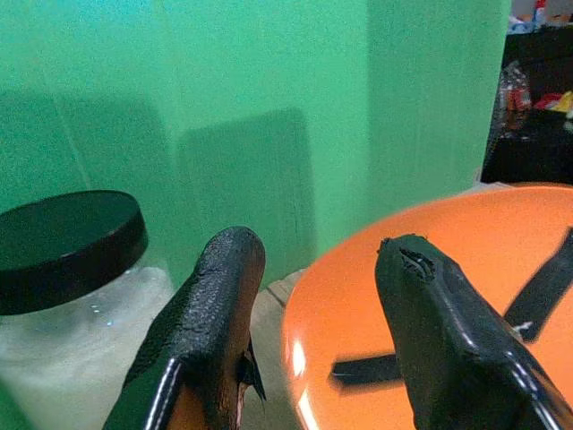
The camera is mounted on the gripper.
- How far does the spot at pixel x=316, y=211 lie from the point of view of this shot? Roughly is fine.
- The distance from the camera to the spot at pixel x=316, y=211 is 41 cm.
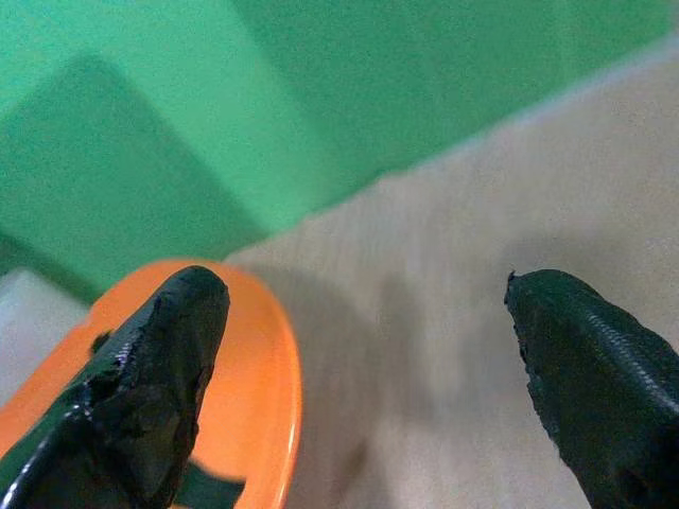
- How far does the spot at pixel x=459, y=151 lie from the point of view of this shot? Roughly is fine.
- The distance from the camera to the spot at pixel x=459, y=151 is 30 cm.
